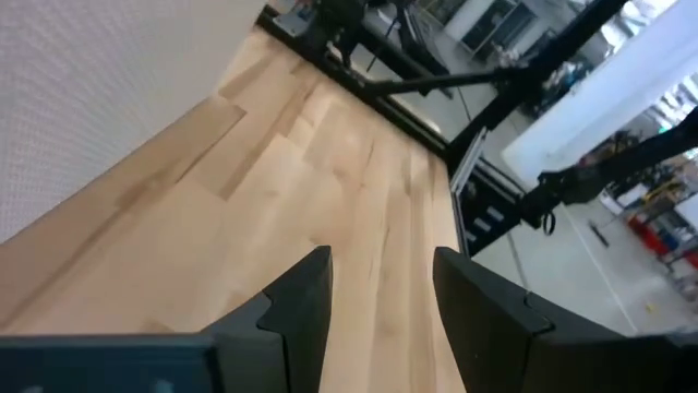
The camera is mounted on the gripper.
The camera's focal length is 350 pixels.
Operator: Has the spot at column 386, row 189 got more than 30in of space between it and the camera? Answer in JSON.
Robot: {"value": false}
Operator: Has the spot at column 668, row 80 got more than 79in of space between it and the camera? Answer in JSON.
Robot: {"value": true}
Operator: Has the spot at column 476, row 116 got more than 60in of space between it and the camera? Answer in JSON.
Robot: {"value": false}
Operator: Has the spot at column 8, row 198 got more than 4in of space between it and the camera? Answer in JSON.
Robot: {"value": true}
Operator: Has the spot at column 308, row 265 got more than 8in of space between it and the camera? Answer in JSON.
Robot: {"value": false}
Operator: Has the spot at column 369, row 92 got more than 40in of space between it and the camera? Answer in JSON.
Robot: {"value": false}
